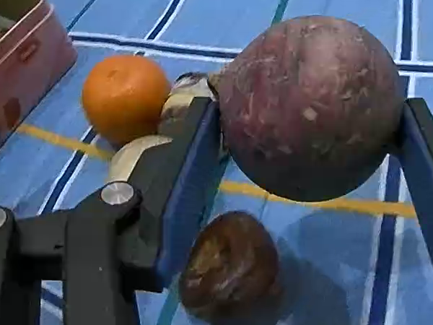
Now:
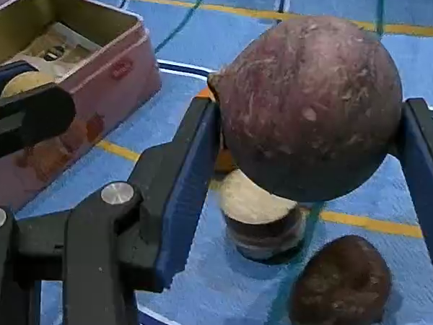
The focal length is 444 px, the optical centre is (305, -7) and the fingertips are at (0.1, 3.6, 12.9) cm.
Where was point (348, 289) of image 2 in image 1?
[230, 269]
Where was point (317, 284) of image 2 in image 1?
[201, 265]
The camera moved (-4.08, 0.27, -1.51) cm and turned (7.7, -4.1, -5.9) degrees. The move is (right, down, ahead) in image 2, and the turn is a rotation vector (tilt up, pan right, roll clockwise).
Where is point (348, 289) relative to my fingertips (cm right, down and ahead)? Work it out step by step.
Same point in image 1: (230, 269)
Lens distortion: too large to triangulate
Depth ≈ 12.5 cm
Right of the camera ≈ 1.4 cm
Down from the camera ≈ 9.9 cm
Offset = (right, down, depth) − fingertips = (1.4, 9.9, 12.5) − (0.1, 3.6, 12.9) = (1.3, 6.3, -0.4) cm
Between the fingers? no
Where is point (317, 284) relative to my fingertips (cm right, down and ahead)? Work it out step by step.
Same point in image 1: (201, 265)
Lens distortion: too large to triangulate
Depth ≈ 13.0 cm
Right of the camera ≈ 0.4 cm
Down from the camera ≈ 10.1 cm
Offset = (right, down, depth) − fingertips = (0.4, 10.1, 13.0) − (0.1, 3.6, 12.9) = (0.3, 6.5, 0.1) cm
Between the fingers? no
